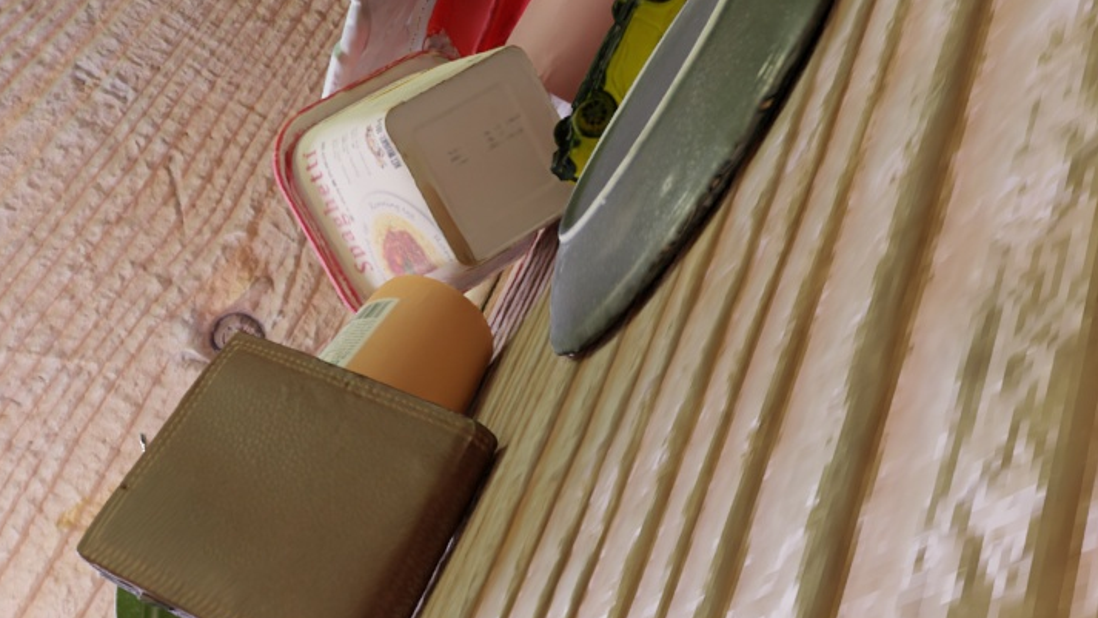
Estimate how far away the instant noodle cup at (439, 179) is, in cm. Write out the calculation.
Endpoints: (302, 232), (557, 107)
Actual size ≈ 13.1 cm
Size in the image = sqrt((557 - 302)^2 + (232 - 107)^2) = 284 px
Focal length ≈ 1410 px
Depth = focal length * actual size / size in the image = 1410 * 13.1 / 284 = 65.0 cm
